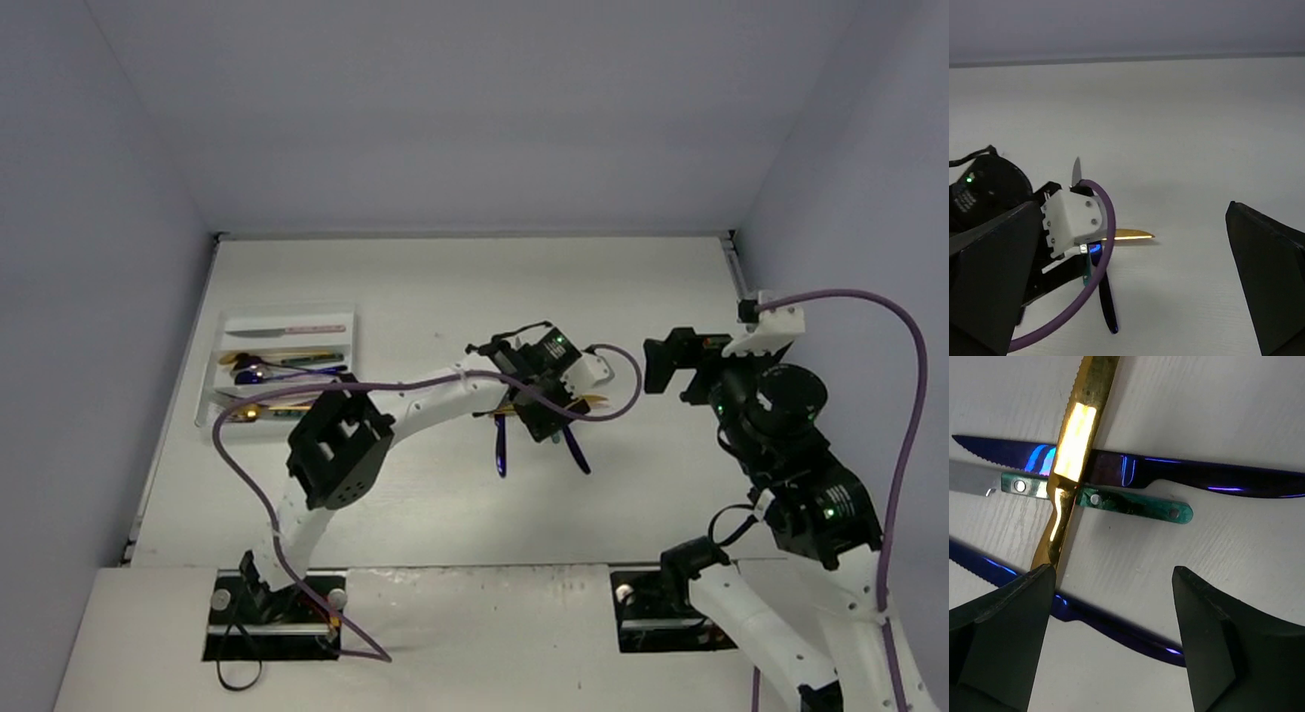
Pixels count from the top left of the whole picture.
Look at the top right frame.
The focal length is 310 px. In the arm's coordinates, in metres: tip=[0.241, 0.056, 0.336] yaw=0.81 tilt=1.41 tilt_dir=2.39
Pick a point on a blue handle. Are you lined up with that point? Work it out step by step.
Blue handle: at (1108, 309)
Going straight down, the gripper lands at: (1161, 305)
Error right in the image ≈ -0.074 m
Error up in the image ≈ -0.005 m
Image right, in the arm's axes = (cos(yaw), sin(yaw)) = (cos(0.81), sin(0.81)) = (0.689, 0.724)
Image up, in the arm's axes = (-sin(yaw), cos(yaw)) = (-0.724, 0.689)
Move = error right × image right + error up × image up = -0.074 × (0.689, 0.724) + (-0.005) × (-0.724, 0.689) = (-0.047, -0.057) m
Target = tip + move = (0.241, 0.056) + (-0.047, -0.057) = (0.194, -0.001) m
Distance to move = √((-0.047)² + (-0.057)²) = 0.074 m
Lined up (within 0.02 m)? 0.074 ≥ 0.02, so no
